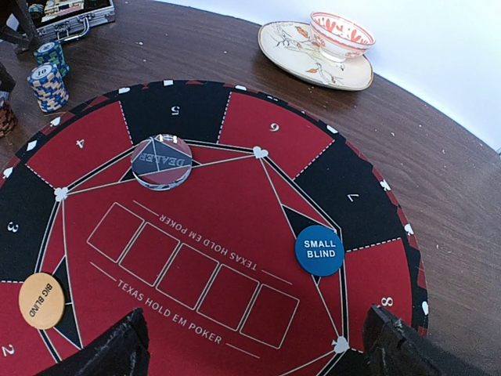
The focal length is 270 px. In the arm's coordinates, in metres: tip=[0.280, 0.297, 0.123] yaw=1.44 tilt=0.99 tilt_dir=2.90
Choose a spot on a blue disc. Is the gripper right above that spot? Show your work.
Blue disc: pixel (318, 247)
Going straight down, the gripper lands at: (234, 332)
Offset right in the picture ~ 0.074 m
Offset up in the picture ~ 0.073 m
Picture right, in the arm's axes = (cos(yaw), sin(yaw)) = (cos(1.44), sin(1.44)) = (0.130, 0.991)
Picture up, in the arm's axes = (-sin(yaw), cos(yaw)) = (-0.991, 0.130)
Move = offset right * picture right + offset up * picture up = 0.074 * (0.130, 0.991) + 0.073 * (-0.991, 0.130) = (-0.063, 0.083) m
Goal = tip + move = (0.280, 0.297) + (-0.063, 0.083) = (0.217, 0.380) m
Length of the move = sqrt((-0.063)**2 + 0.083**2) = 0.104 m
Lined up (within 0.02 m)? 0.104 >= 0.02, so no
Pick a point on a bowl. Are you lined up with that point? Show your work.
Bowl: pixel (343, 39)
Going straight down, the gripper lands at: (234, 332)
Offset right in the picture ~ 0.139 m
Offset up in the picture ~ 0.357 m
Picture right, in the arm's axes = (cos(yaw), sin(yaw)) = (cos(1.44), sin(1.44)) = (0.130, 0.991)
Picture up, in the arm's axes = (-sin(yaw), cos(yaw)) = (-0.991, 0.130)
Move = offset right * picture right + offset up * picture up = 0.139 * (0.130, 0.991) + 0.357 * (-0.991, 0.130) = (-0.336, 0.184) m
Goal = tip + move = (0.280, 0.297) + (-0.336, 0.184) = (-0.056, 0.481) m
Length of the move = sqrt((-0.336)**2 + 0.184**2) = 0.383 m
Lined up (within 0.02 m)? 0.383 >= 0.02, so no
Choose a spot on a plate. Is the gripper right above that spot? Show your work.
Plate: pixel (286, 43)
Going straight down, the gripper lands at: (234, 332)
Offset right in the picture ~ 0.070 m
Offset up in the picture ~ 0.415 m
Picture right, in the arm's axes = (cos(yaw), sin(yaw)) = (cos(1.44), sin(1.44)) = (0.130, 0.991)
Picture up, in the arm's axes = (-sin(yaw), cos(yaw)) = (-0.991, 0.130)
Move = offset right * picture right + offset up * picture up = 0.070 * (0.130, 0.991) + 0.415 * (-0.991, 0.130) = (-0.402, 0.123) m
Goal = tip + move = (0.280, 0.297) + (-0.402, 0.123) = (-0.122, 0.420) m
Length of the move = sqrt((-0.402)**2 + 0.123**2) = 0.420 m
Lined up (within 0.02 m)? 0.420 >= 0.02, so no
